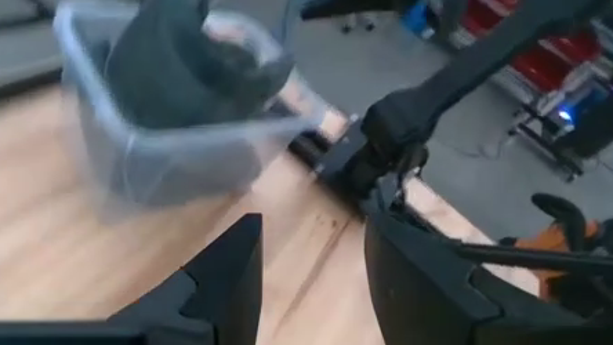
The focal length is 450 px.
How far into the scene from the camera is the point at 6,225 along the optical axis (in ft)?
1.279

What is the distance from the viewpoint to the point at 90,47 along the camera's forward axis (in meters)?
0.429

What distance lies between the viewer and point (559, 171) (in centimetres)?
376.9

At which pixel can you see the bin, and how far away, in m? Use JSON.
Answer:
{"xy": [181, 44], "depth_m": 0.411}

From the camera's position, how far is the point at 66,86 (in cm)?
43.0

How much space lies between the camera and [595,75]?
3468mm

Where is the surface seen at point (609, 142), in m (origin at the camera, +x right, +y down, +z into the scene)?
(2.308, -0.229, 3.546)

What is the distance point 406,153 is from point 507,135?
11.379 ft

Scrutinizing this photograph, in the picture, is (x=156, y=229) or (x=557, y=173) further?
(x=557, y=173)

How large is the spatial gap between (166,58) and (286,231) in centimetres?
26.4

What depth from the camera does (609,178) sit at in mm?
4236

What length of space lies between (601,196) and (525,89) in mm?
1079

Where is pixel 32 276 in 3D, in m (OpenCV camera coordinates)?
(-0.240, 0.091, 0.376)

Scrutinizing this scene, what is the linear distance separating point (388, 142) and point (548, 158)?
3.759m

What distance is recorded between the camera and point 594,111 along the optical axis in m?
3.445

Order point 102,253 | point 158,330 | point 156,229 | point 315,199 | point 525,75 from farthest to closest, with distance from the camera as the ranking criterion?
point 525,75 > point 315,199 > point 156,229 > point 102,253 > point 158,330

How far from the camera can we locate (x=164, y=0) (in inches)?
16.34

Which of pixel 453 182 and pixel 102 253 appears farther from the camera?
pixel 453 182
